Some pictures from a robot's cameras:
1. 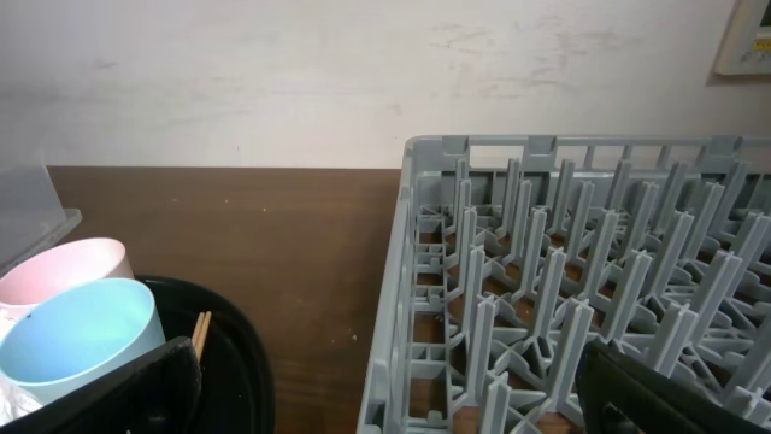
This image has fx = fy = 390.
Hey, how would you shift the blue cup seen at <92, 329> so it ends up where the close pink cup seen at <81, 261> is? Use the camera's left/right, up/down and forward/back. left by 4.4 cm, up by 4.0 cm and forward by 4.8 cm
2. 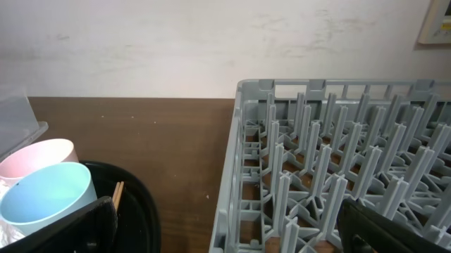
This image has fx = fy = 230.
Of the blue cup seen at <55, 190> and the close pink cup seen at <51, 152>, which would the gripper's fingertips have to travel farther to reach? the close pink cup
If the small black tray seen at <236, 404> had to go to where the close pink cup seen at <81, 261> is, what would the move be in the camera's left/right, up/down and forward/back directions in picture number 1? left by 13.4 cm, up by 9.6 cm and forward by 3.2 cm
